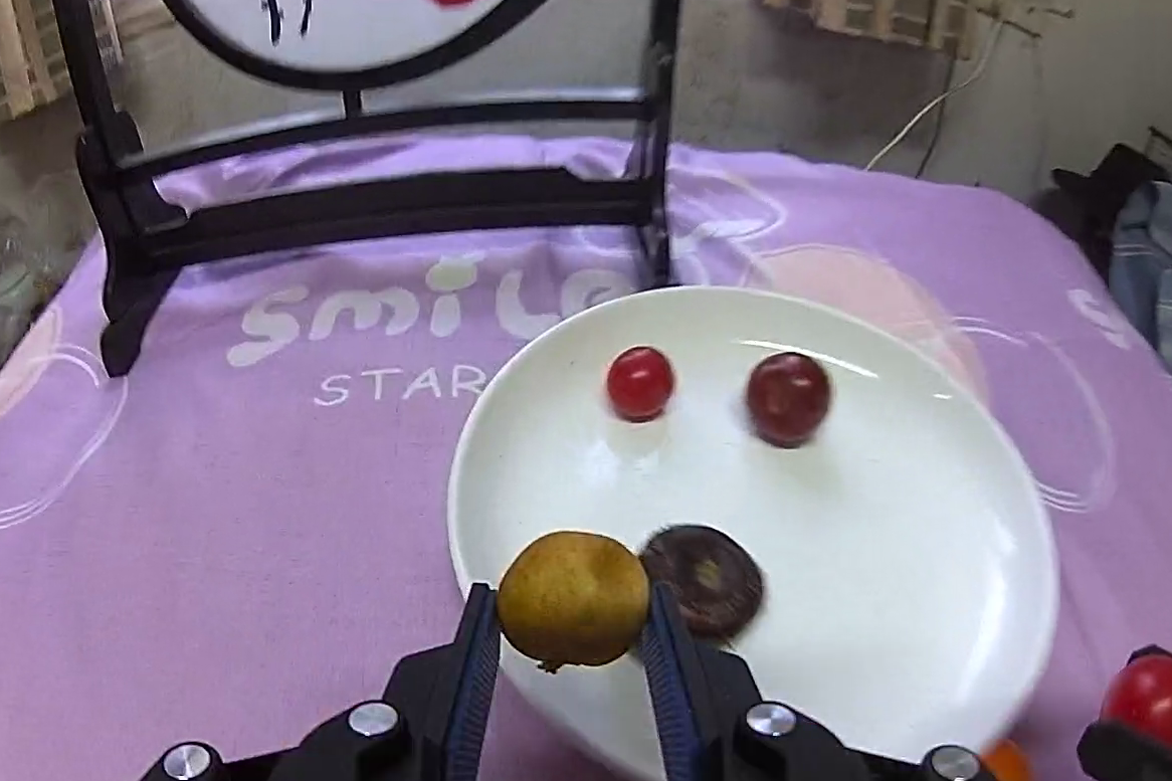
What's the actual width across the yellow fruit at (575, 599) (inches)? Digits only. 1
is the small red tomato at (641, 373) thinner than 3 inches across yes
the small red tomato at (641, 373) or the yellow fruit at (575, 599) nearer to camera yellow fruit
